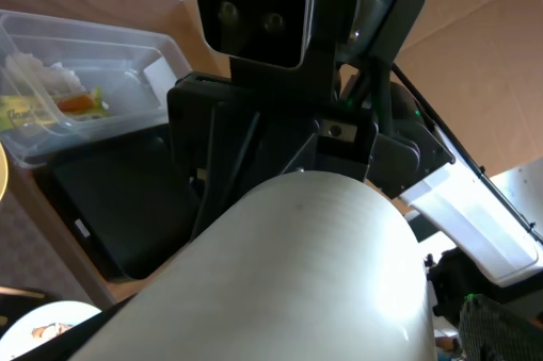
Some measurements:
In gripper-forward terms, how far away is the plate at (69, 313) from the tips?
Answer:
approx. 194 millimetres
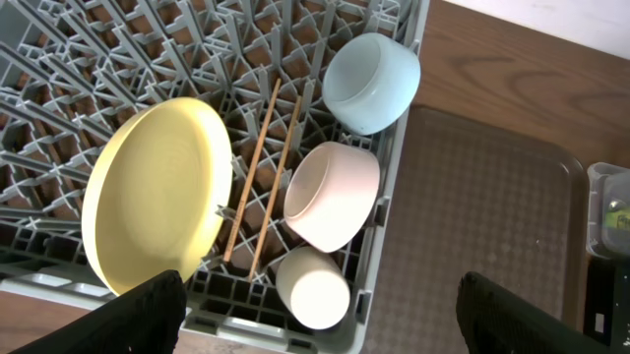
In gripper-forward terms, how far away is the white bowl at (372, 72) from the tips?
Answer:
approx. 272 millimetres
